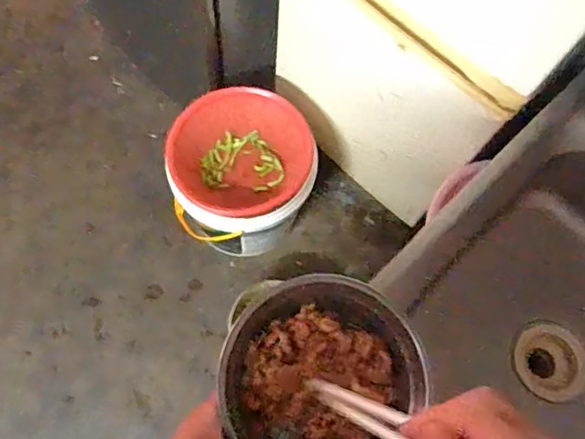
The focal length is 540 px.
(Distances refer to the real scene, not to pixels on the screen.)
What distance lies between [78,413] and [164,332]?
0.924 ft

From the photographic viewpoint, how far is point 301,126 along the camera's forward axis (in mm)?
1196

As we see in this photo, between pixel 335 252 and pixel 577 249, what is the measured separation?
2.495 ft

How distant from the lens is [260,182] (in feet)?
4.116

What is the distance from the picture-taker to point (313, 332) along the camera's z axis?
0.462m

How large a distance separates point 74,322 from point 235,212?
1.906 feet

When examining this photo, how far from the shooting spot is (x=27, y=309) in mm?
1435

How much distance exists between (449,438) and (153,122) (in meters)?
1.381

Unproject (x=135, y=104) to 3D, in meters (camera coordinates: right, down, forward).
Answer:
(-0.474, -0.346, 1.593)

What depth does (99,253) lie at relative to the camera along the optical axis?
1.460 metres

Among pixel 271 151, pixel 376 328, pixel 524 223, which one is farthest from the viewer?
pixel 271 151

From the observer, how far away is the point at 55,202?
1.527 m

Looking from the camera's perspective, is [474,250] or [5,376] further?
[5,376]

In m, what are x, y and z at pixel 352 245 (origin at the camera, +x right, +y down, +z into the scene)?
(0.165, 0.070, 1.544)

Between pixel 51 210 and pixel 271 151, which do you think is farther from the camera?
pixel 51 210

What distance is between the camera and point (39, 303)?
1.437 metres

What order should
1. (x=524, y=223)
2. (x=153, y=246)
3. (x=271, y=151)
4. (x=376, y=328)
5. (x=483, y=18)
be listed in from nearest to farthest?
(x=376, y=328) → (x=483, y=18) → (x=524, y=223) → (x=271, y=151) → (x=153, y=246)

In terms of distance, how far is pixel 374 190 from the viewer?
144.5 cm

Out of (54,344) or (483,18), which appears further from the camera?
(54,344)

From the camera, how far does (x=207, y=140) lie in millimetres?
1258

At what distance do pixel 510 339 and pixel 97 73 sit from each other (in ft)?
4.464

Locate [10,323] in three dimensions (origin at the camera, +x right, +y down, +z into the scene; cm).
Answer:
(-76.1, 27.9, 143.0)

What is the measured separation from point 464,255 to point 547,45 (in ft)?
1.031
